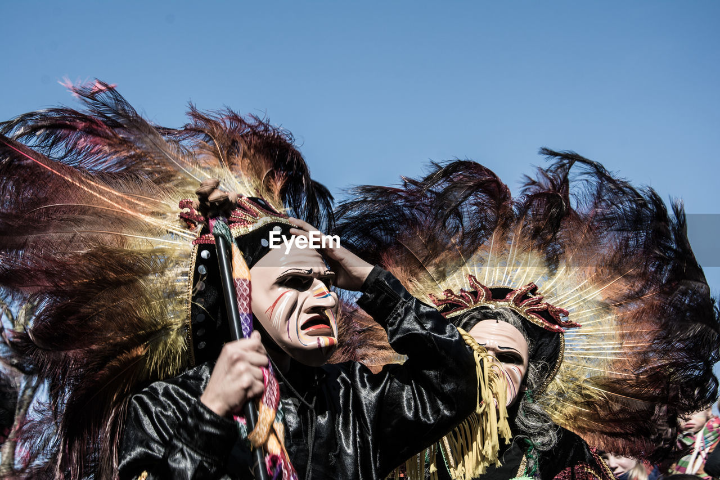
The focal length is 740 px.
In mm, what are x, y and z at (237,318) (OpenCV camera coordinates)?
(-474, 303, 2848)

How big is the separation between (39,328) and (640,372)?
3.64 meters

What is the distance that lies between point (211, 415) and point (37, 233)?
117cm

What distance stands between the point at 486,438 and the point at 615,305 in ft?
6.10

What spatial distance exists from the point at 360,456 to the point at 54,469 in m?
1.29

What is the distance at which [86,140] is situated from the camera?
3.42m

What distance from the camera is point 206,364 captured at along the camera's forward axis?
3158mm

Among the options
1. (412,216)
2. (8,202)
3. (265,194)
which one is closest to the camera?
(8,202)

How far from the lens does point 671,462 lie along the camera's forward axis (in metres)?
5.14

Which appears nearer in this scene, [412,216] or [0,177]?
[0,177]

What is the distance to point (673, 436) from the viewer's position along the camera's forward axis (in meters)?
4.83

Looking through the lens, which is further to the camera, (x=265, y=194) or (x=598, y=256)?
(x=598, y=256)

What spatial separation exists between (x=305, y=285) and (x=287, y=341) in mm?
280

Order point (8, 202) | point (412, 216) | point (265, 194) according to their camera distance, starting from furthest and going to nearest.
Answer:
point (412, 216) → point (265, 194) → point (8, 202)

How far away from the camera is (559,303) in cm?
485

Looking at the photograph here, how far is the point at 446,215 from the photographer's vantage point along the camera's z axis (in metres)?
4.64

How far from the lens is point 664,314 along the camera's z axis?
4.77m

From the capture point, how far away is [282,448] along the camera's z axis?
2.82 metres

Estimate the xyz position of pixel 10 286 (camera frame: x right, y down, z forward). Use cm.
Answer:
(-144, 19, 304)

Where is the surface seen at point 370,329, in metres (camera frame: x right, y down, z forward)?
(0.07, 0.57, 4.73)

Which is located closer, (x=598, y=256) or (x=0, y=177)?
(x=0, y=177)

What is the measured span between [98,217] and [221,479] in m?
1.30

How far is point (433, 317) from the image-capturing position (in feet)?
10.6
